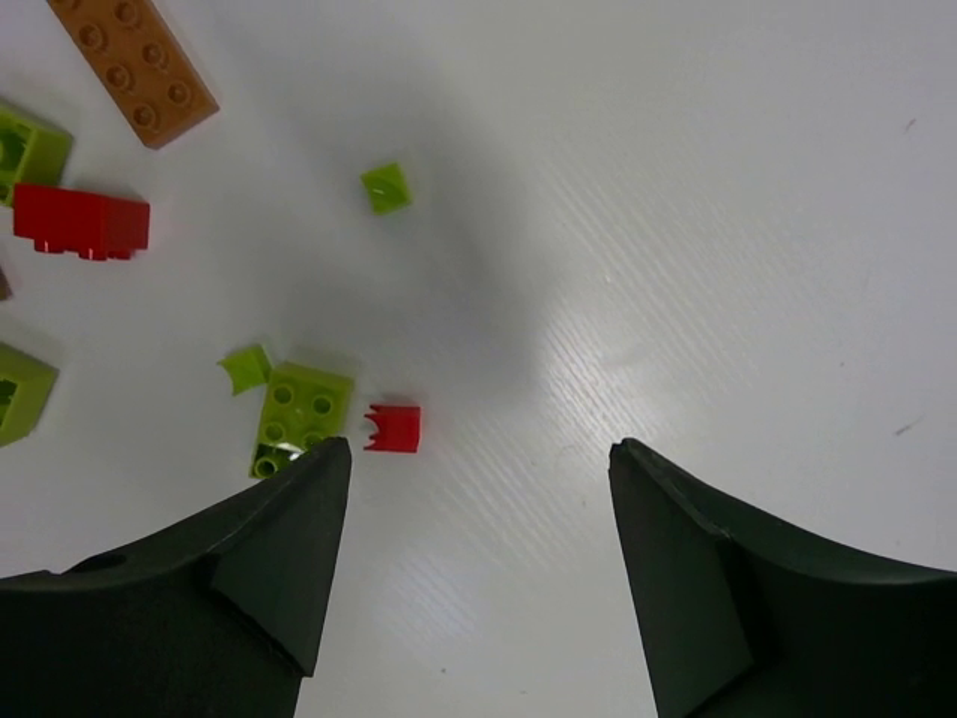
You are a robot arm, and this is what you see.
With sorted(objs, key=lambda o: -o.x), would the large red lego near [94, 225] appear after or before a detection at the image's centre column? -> After
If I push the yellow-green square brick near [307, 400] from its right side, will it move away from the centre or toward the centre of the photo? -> Away from the centre
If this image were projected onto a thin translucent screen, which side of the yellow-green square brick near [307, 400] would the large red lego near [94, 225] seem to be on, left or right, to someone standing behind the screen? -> Right
